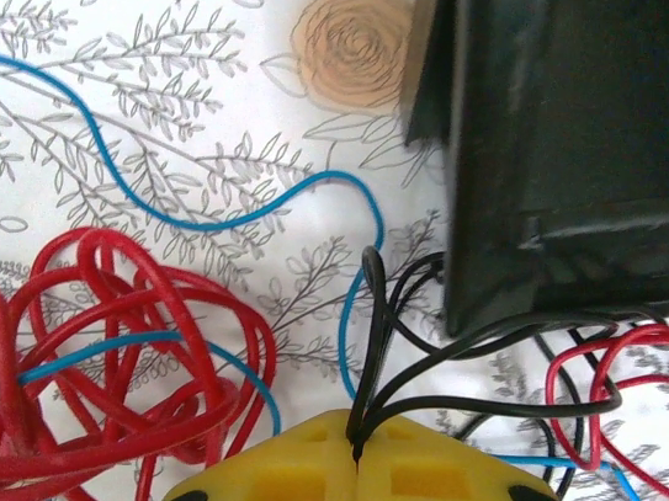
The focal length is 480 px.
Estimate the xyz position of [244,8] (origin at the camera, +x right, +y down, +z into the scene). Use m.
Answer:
(-0.026, -0.070, 0.139)

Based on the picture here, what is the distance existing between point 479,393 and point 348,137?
0.07 m

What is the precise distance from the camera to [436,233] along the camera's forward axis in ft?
0.41

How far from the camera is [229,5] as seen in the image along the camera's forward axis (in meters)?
0.14

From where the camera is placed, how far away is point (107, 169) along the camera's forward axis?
13.2 cm

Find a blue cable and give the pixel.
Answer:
(195, 227)

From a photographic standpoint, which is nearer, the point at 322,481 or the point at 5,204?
the point at 322,481

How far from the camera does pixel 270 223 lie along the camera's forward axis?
0.417 feet

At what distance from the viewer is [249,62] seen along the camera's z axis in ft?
0.45

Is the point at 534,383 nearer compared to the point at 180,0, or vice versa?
the point at 534,383

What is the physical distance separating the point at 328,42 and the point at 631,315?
0.10 metres

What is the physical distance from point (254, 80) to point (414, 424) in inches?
3.95

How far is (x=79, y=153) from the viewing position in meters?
0.13

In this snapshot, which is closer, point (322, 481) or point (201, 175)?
point (322, 481)

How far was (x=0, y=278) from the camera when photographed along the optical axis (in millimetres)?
128

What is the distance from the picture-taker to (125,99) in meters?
0.14

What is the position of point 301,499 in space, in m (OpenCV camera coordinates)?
(-0.005, 0.037, 0.071)

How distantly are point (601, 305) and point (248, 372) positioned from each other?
8.0cm
